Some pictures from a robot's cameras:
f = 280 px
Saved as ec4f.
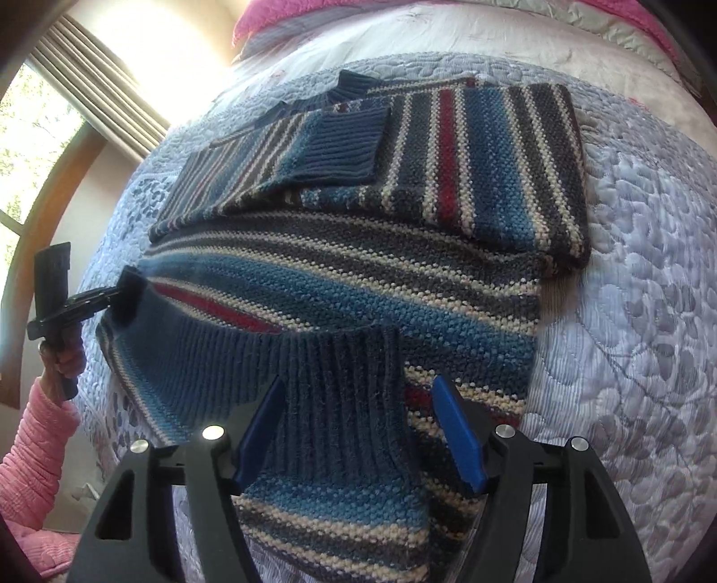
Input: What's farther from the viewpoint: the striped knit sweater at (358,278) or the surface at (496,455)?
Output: The striped knit sweater at (358,278) lies farther out.
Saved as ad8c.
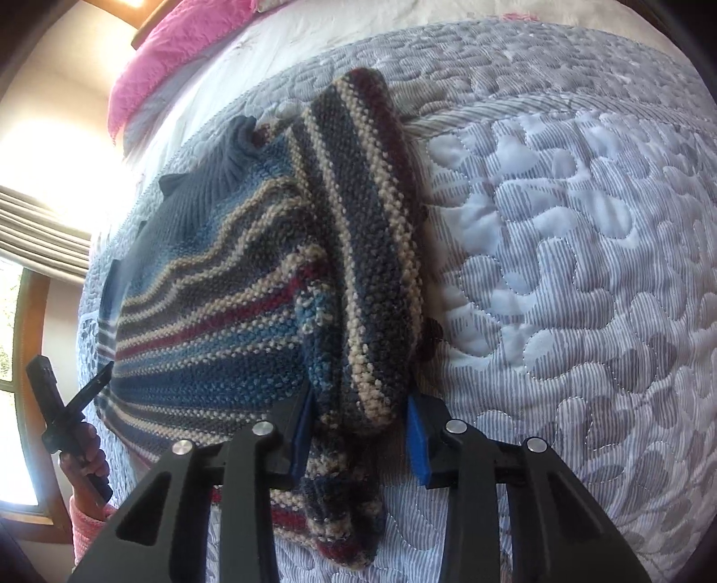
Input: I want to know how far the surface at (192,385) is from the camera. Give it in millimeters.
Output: The camera is 150 millimeters from the surface at (192,385).
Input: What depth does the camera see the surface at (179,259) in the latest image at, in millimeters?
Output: Somewhere near 176 millimeters.
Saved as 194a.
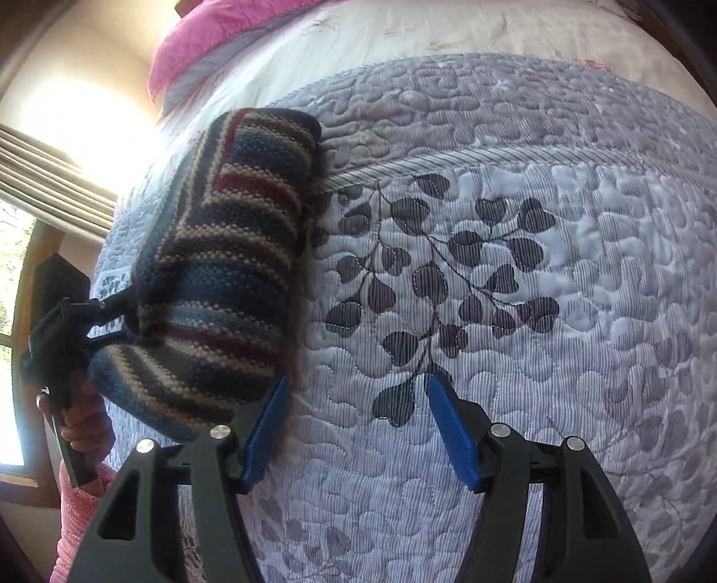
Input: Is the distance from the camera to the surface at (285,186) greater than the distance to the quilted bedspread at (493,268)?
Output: yes
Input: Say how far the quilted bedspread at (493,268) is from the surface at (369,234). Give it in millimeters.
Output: My estimate is 82 millimeters.
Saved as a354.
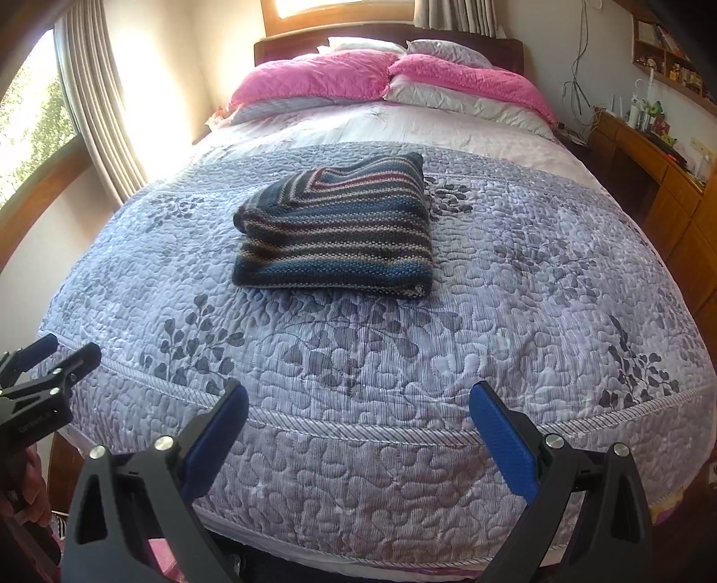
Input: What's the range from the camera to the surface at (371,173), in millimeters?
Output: The camera is 387 millimeters from the surface at (371,173).
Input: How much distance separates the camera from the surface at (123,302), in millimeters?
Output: It's roughly 367 millimeters from the lens.
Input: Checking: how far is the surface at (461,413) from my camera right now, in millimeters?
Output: Its depth is about 242 millimeters.
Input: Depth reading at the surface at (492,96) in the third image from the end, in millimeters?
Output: It's about 109 millimeters away.
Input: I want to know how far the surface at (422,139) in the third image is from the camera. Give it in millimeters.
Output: About 174 millimeters from the camera.
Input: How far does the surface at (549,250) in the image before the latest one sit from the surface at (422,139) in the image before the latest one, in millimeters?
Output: Around 120 millimeters.
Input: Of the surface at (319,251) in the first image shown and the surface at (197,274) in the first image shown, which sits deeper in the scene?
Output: The surface at (197,274) in the first image shown lies farther out.
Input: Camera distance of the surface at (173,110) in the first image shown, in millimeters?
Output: I'd estimate 917 millimeters.
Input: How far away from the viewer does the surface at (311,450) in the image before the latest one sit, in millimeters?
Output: I'd say 168 millimeters.
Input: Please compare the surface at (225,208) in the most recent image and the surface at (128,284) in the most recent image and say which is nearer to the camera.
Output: The surface at (128,284) in the most recent image sits closer.
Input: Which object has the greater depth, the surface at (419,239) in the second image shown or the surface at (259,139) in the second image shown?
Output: The surface at (259,139) in the second image shown is more distant.
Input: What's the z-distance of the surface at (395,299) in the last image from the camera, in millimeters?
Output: Estimated at 328 millimeters.
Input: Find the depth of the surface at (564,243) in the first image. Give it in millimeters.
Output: 117 millimeters or so.
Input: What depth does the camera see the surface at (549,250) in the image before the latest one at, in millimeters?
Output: It's about 134 millimeters away.
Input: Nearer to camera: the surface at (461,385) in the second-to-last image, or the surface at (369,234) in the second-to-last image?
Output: the surface at (461,385) in the second-to-last image
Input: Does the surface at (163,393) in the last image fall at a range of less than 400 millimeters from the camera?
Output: yes
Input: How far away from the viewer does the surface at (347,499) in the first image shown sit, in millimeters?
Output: That's 103 millimeters.
